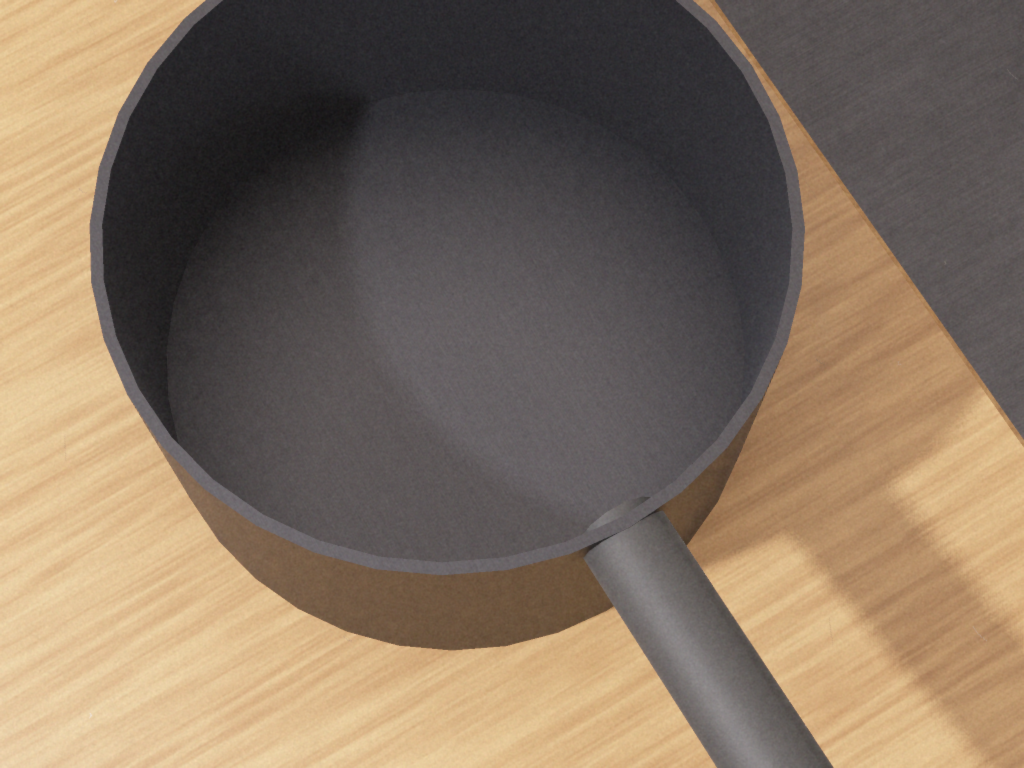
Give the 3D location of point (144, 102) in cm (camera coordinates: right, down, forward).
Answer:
(-9.0, -6.9, 56.7)

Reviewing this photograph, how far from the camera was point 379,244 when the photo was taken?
0.65 meters

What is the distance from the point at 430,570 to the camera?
0.53 metres

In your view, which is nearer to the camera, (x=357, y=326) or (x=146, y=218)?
(x=146, y=218)

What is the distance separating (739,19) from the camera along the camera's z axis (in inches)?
56.16

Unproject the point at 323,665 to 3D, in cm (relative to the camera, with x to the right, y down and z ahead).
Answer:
(-5.0, 7.5, 61.5)

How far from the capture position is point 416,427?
63.2 centimetres

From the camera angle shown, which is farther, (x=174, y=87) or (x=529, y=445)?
(x=529, y=445)

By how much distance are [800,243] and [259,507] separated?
0.17m

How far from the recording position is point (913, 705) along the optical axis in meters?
0.61

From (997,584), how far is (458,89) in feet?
0.67

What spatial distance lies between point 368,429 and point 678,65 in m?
0.13

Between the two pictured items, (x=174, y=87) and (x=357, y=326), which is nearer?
(x=174, y=87)

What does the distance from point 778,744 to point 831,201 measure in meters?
0.20

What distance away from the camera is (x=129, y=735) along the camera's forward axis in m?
0.61

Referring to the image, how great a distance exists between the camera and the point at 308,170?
65.6 cm

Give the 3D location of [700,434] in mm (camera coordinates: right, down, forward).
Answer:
(51, 14, 631)

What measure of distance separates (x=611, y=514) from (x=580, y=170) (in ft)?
0.50

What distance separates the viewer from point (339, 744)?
1.997 ft

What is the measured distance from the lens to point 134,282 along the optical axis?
0.59 m

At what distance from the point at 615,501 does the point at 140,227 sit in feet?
0.48
